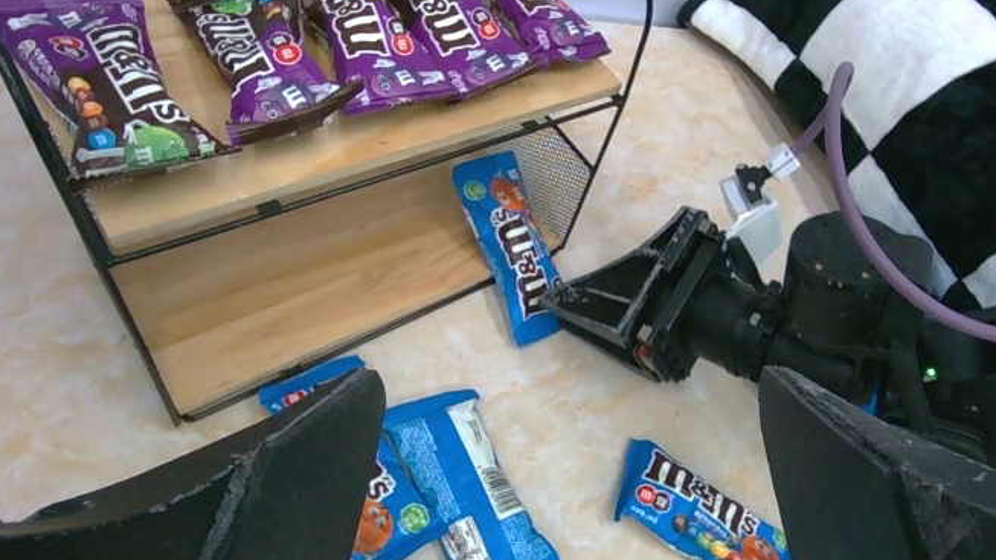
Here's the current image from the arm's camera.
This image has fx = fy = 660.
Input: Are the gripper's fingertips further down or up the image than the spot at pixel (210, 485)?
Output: The gripper's fingertips are further up in the image.
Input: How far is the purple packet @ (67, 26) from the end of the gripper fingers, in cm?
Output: 28.9 centimeters from the fingertips.
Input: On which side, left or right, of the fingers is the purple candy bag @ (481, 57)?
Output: That's left.
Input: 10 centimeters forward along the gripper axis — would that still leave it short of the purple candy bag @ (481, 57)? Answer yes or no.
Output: Yes
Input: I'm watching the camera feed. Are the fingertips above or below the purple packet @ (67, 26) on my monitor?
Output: In the photo, the fingertips are below the purple packet @ (67, 26).
